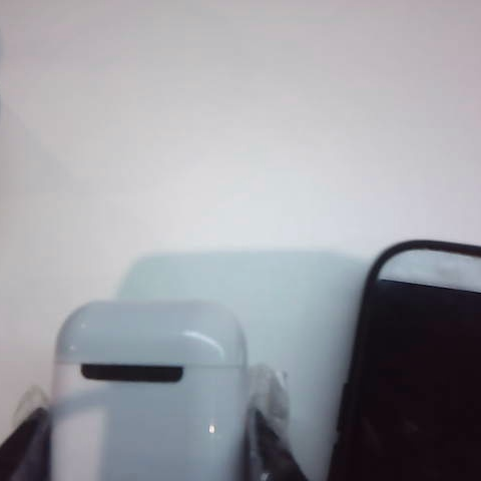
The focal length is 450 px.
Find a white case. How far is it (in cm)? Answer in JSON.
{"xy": [150, 392], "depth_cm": 8.7}
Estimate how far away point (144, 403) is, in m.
0.086
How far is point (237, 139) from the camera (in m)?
0.168
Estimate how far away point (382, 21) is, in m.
0.176
